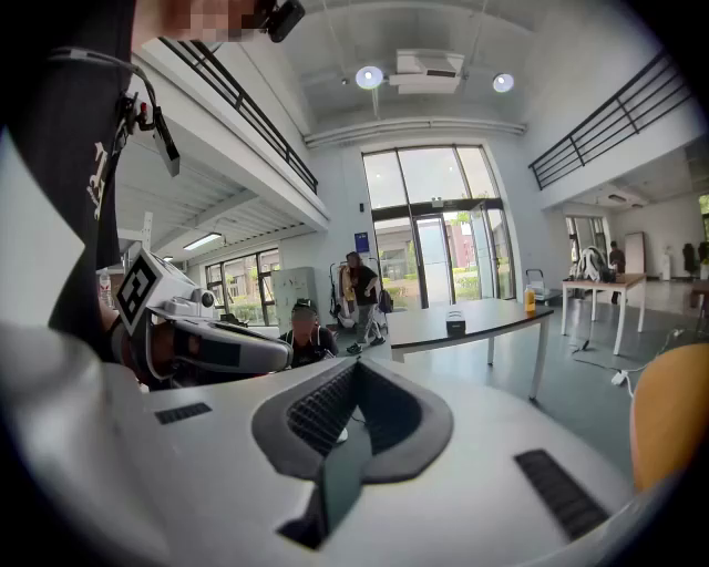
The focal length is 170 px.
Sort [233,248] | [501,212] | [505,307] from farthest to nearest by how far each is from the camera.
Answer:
[233,248]
[501,212]
[505,307]

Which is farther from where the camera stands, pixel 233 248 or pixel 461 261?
pixel 233 248

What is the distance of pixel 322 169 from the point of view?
3.801 meters

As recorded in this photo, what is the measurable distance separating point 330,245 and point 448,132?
438.0 centimetres

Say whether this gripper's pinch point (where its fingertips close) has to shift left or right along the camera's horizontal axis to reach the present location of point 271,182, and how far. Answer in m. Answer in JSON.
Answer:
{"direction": "left", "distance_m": 1.017}

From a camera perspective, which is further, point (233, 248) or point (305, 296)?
point (233, 248)

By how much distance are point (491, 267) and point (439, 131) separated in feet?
12.251

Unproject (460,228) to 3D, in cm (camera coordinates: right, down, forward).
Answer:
(258.2, -122.3, 371.3)

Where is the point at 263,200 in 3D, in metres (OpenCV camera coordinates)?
(-1.553, -1.266, 2.412)

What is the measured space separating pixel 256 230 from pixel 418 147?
15.754 feet

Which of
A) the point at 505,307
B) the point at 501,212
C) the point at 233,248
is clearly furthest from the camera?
the point at 233,248

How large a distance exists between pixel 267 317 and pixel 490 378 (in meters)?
5.067

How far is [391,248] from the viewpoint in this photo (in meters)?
3.900

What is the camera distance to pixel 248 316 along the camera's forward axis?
4.574 metres

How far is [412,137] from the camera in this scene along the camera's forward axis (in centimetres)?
345.6

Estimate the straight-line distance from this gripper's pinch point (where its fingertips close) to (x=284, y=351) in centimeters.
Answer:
8.1

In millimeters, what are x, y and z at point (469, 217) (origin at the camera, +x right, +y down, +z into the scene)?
(2843, -1522, 3650)

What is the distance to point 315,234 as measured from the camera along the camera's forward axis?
3866 millimetres

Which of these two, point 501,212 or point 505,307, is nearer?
point 505,307

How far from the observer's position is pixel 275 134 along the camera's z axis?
2058 millimetres

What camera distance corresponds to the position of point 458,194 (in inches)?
143.57

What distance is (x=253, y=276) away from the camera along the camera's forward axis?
14.786ft

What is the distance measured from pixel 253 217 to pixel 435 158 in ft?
15.471

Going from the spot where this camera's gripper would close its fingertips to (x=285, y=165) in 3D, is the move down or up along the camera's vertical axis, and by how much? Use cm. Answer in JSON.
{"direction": "up", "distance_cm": 155.3}

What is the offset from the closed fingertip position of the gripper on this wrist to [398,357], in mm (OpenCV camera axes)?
(246, 409, 794)

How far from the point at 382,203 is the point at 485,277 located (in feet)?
9.887

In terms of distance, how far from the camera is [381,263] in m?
3.920
